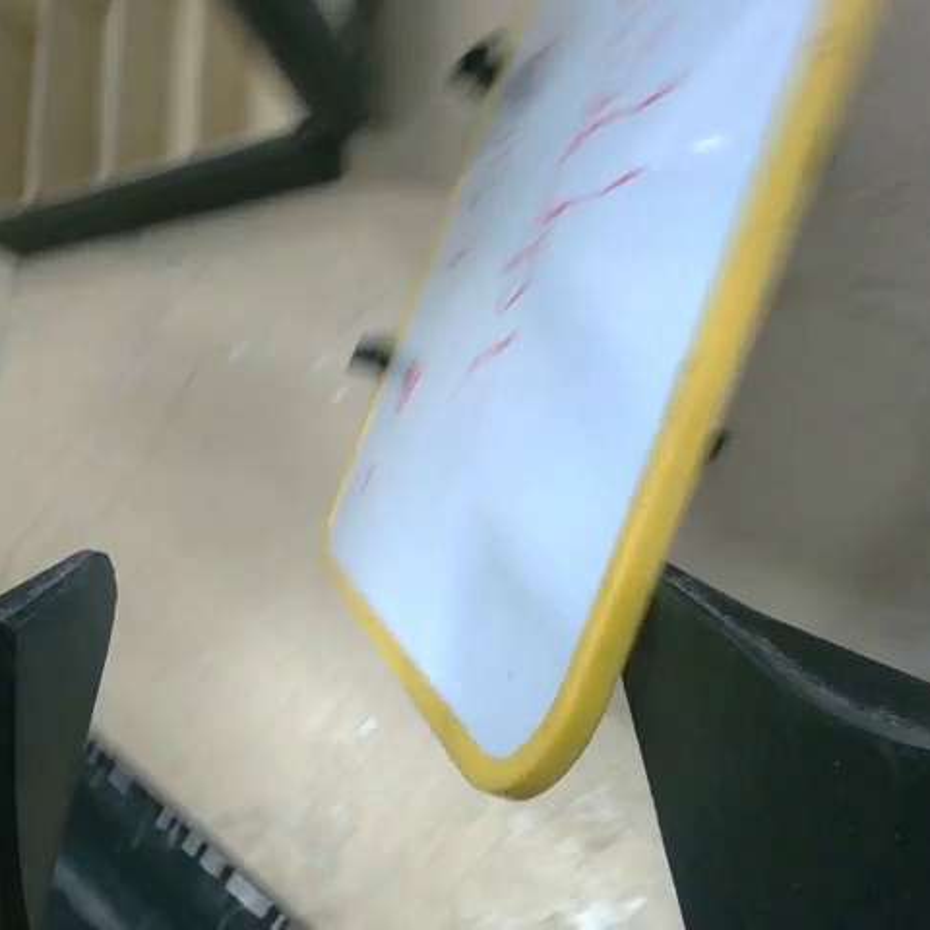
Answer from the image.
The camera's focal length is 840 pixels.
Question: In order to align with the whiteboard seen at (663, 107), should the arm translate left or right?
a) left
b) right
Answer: b

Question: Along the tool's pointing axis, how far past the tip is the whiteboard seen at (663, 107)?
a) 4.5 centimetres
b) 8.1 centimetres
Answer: b

